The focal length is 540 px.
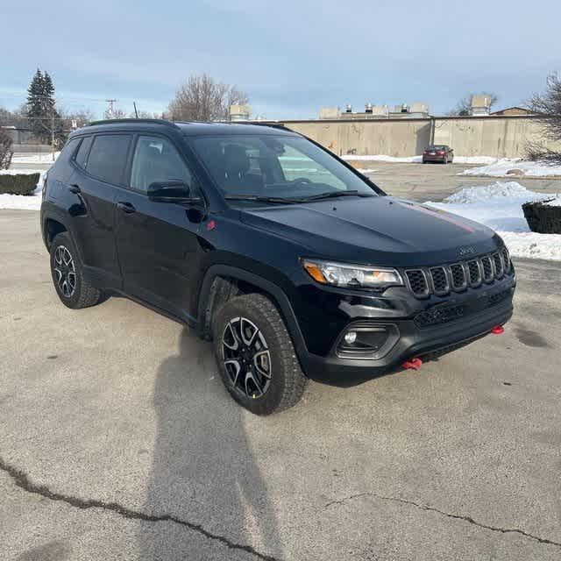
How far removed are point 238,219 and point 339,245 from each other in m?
0.73

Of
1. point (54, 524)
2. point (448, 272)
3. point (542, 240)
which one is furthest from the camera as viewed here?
point (542, 240)

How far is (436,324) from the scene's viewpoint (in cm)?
303

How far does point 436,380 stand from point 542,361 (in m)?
1.05

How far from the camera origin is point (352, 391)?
3803mm

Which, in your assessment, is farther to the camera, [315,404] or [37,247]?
[37,247]

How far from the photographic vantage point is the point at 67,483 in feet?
9.16

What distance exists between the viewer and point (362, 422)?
340 centimetres

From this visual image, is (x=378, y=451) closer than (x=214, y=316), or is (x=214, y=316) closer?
(x=378, y=451)

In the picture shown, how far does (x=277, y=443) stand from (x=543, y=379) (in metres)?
2.19

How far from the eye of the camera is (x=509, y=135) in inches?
1917

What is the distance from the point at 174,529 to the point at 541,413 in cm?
245

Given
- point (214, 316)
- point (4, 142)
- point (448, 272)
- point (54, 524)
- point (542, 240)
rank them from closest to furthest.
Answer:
point (54, 524)
point (448, 272)
point (214, 316)
point (542, 240)
point (4, 142)

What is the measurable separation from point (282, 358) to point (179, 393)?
1.02 meters

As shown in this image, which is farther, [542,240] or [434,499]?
[542,240]

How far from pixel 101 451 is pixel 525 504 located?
2.26 m

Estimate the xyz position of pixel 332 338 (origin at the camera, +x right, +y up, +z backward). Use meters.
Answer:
(0.28, -0.31, -2.91)

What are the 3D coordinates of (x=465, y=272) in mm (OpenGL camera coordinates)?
(1085, 49, -3180)

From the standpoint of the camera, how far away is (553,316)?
5512 millimetres

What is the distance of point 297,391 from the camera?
3.23m

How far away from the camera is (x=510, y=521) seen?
8.33ft

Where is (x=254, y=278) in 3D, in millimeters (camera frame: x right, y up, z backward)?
(-153, 13, -3197)

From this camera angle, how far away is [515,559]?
7.55 ft
